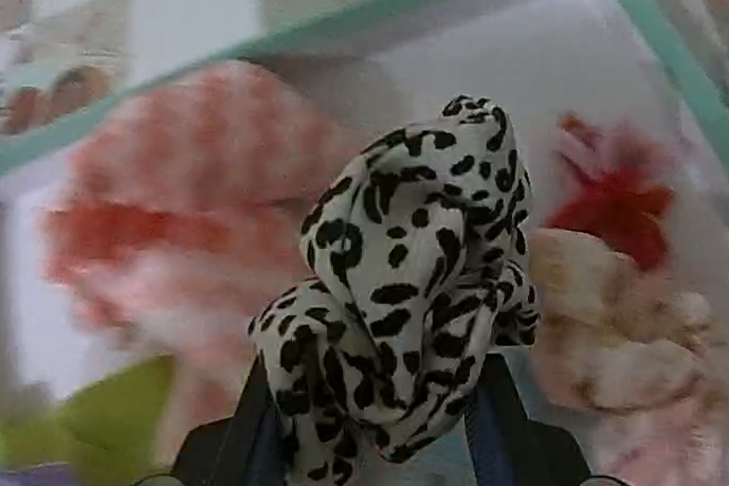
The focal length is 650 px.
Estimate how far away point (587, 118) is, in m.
0.223
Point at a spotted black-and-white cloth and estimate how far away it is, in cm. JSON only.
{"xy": [374, 348], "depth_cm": 10.4}
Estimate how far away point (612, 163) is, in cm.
19.2
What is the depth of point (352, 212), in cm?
11.1
